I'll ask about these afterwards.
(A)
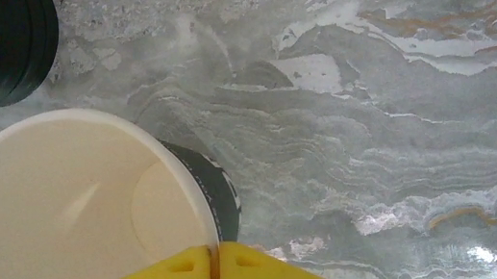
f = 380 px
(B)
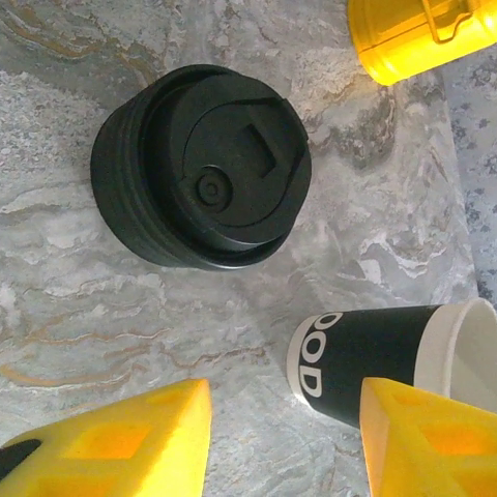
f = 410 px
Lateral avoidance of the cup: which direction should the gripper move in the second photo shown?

left

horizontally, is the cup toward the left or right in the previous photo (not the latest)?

left

